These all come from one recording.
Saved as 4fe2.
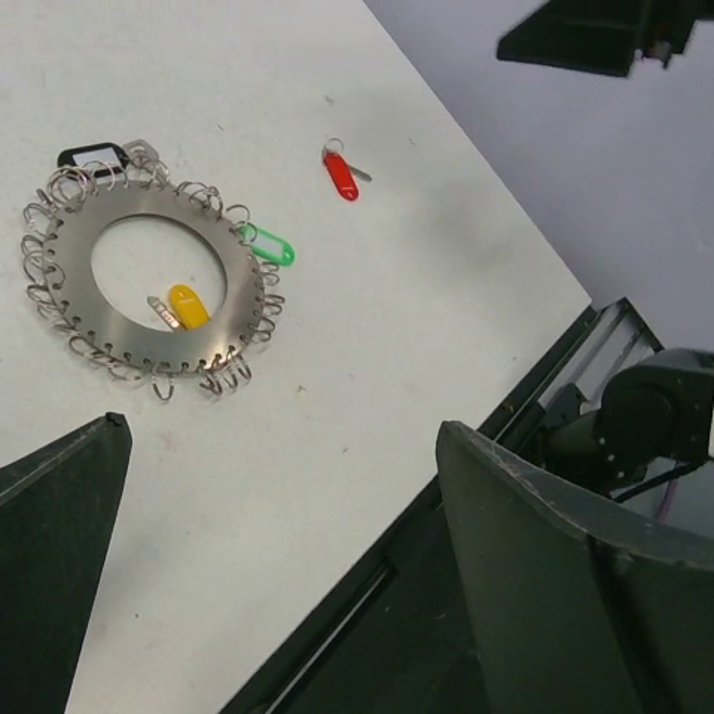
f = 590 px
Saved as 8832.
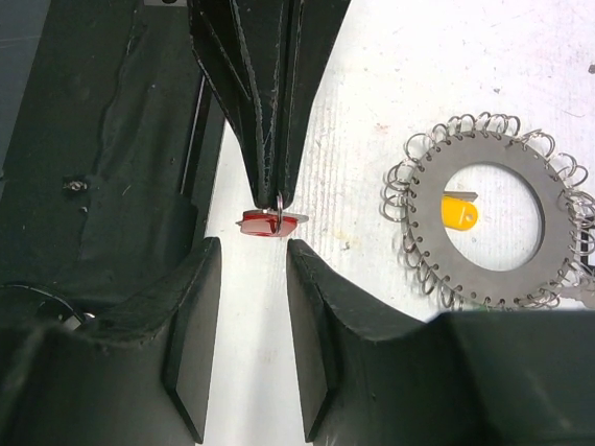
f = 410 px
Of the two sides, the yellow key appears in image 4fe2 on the left.
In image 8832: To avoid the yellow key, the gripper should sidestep left.
